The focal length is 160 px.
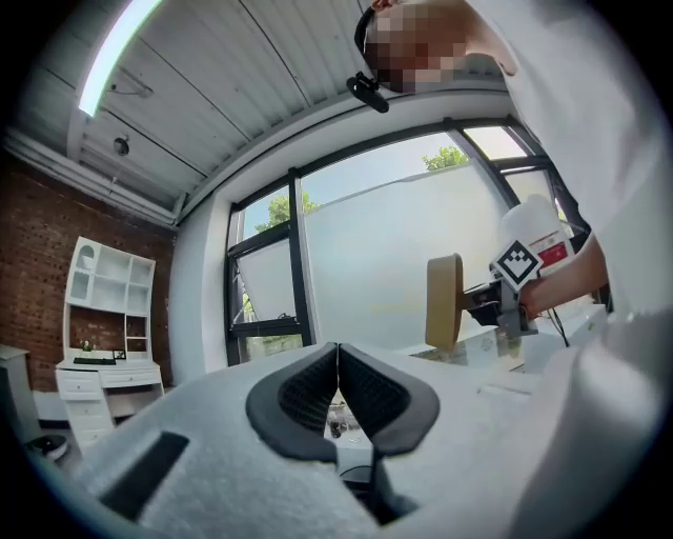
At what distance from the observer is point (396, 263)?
1.054 m

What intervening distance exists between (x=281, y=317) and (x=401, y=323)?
100.8cm

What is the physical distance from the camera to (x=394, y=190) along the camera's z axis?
45.86 inches

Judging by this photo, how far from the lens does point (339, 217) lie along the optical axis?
4.204ft

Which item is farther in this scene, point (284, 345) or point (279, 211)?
point (279, 211)

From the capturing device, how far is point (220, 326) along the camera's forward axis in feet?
4.289

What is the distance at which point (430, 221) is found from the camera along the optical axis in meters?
1.024

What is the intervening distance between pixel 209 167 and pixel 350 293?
7.056 ft

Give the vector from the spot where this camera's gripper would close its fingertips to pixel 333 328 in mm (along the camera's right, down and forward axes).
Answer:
(-22, 394, 1000)

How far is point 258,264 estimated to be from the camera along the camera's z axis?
5.085 ft

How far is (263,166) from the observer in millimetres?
1386

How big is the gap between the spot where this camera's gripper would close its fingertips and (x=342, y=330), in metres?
1.054

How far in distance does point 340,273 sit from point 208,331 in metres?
1.326

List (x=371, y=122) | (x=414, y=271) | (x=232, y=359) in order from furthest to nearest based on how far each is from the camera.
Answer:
1. (x=232, y=359)
2. (x=371, y=122)
3. (x=414, y=271)

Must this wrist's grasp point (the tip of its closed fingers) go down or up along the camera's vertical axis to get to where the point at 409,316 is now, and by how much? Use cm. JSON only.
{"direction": "down", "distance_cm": 26.3}

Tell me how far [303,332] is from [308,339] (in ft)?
0.212

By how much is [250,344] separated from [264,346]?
19.6 cm

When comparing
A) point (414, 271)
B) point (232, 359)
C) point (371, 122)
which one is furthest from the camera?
point (232, 359)

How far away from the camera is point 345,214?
126.9cm

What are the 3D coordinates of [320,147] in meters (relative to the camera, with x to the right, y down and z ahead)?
(-0.153, -1.180, 1.325)

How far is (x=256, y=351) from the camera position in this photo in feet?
4.394

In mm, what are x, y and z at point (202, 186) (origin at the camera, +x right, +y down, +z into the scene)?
(-1671, -1019, 1494)

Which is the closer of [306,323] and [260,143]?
[306,323]

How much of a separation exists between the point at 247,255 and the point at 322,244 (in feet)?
3.026

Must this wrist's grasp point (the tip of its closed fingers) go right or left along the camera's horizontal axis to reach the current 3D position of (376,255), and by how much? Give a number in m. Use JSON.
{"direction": "right", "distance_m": 0.290}

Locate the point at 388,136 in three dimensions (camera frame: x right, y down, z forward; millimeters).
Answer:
(524, -1309, 1253)

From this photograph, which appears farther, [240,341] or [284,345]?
[240,341]
